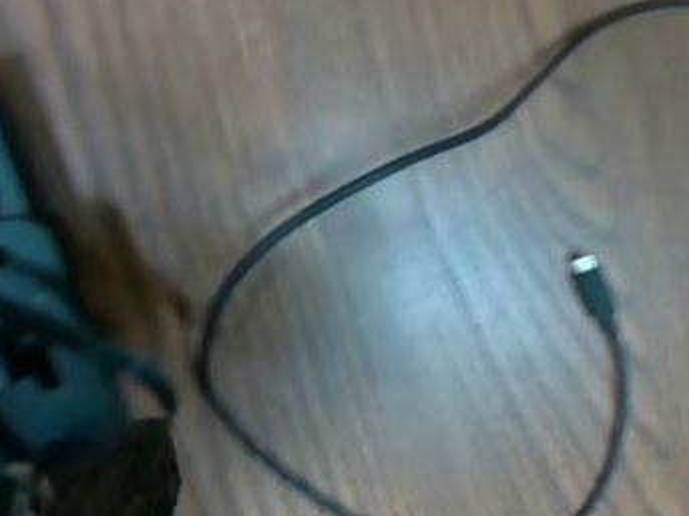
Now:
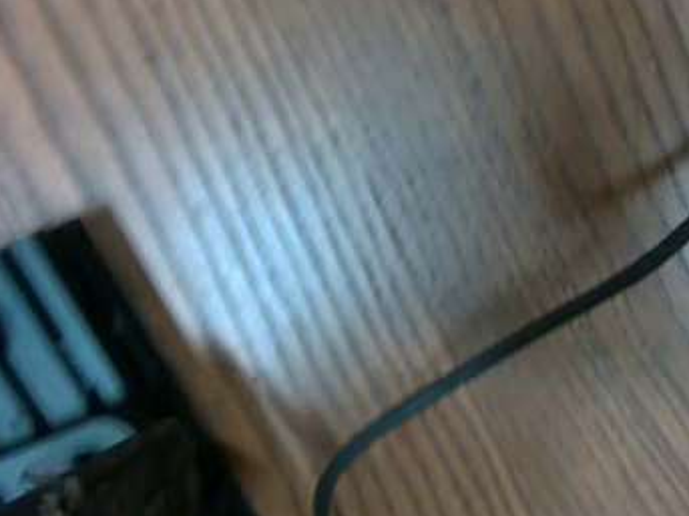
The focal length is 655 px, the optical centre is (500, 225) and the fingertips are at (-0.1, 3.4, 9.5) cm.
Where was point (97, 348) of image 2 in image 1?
[7, 164]
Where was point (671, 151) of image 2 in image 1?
[477, 90]
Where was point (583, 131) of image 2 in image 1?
[427, 66]
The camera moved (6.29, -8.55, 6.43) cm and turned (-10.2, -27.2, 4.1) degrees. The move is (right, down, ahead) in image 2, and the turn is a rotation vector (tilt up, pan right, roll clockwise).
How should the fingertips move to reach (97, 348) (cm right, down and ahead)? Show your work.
In image 1: (7, 164)
Lens distortion: small
With the camera's turn undone = (7, 164) rotated by (10.2, 27.2, -4.1) degrees = (375, 85)
Parallax in x = 375 − 97 = 278 px
Pixels from centre = 375 − 500 = -125 px
Depth = (focal length × move right − pixels from centre × move ahead) / parallax = (655 × 6.29 − (-125) × 6.43) / 278 = (4119.95 − (-803.75)) / 278 = 4923.7 / 278 = 17.7 cm
Right of the camera = (x − centre x) × depth / focal length = (97 − 500) × 17.7 / 655 = -10.9 cm
Down from the camera = (y − centre y) × depth / focal length = (348 − 225) × 17.7 / 655 = 3.3 cm
From the fingertips = (right, down, depth) − fingertips = (-10.9, 3.3, 17.7) − (-0.1, 3.4, 9.5) = (-10.8, -0.1, 8.2) cm
Is that point where the fingertips would close? no
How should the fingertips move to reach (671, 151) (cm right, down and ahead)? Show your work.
In image 1: (477, 90)
Lens distortion: small
With the camera's turn undone = (477, 90) rotated by (10.2, 27.2, -4.1) degrees = (801, -71)
Parallax in y = -71 − 151 = -222 px
Pixels from centre = -71 − 225 = -296 px
Depth = (focal length × move down − pixels from centre × move ahead) / parallax = (655 × (-8.55) − (-296) × 6.43) / (-222) = (-5600.25 − (-1903.28)) / (-222) = -3696.97 / (-222) = 16.7 cm
Right of the camera = (x − centre x) × depth / focal length = (671 − 500) × 16.7 / 655 = 4.4 cm
Down from the camera = (y − centre y) × depth / focal length = (151 − 225) × 16.7 / 655 = -1.9 cm
From the fingertips = (right, down, depth) − fingertips = (4.4, -1.9, 16.7) − (-0.1, 3.4, 9.5) = (4.5, -5.3, 7.2) cm
Is that point where the fingertips would close? no
